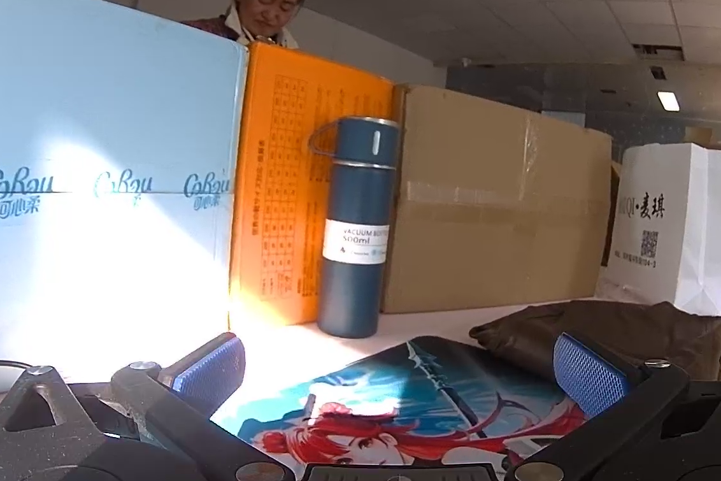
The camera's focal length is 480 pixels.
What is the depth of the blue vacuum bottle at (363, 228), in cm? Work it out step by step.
Real size ≈ 6.2 cm
Opposite edges: (326, 224), (388, 231)
Size in pixels = √((388 − 326)² + (231 − 224)²) = 62 px
Depth = focal length × real size / size in pixels = 480 × 6.2 / 62 = 48.0 cm
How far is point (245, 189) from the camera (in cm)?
42.9
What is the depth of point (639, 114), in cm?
562.1
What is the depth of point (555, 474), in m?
0.061
